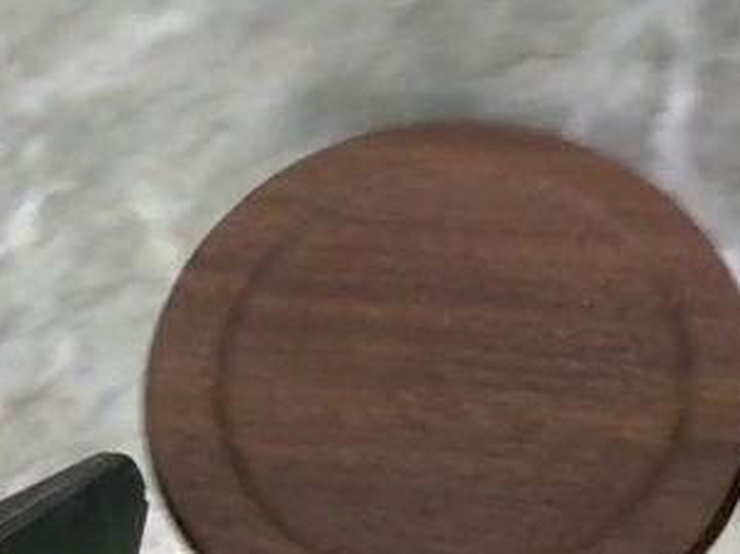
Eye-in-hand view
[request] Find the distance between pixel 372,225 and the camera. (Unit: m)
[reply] 0.145 meters
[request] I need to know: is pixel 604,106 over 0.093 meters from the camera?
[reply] Yes
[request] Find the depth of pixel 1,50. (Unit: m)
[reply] 0.200 meters
